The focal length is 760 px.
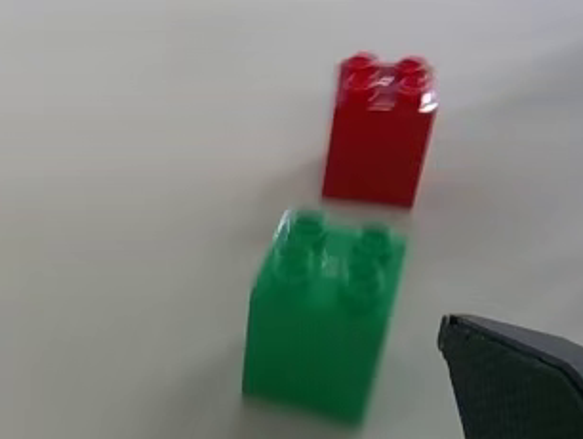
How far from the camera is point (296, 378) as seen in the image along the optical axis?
6.88 inches

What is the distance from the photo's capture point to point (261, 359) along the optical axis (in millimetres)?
174

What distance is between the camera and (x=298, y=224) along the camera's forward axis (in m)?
0.182

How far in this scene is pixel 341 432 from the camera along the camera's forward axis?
0.174 meters

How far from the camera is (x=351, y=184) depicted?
0.833 feet

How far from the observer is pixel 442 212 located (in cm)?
25.4

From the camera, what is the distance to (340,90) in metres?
0.248

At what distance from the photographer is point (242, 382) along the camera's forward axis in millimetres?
182
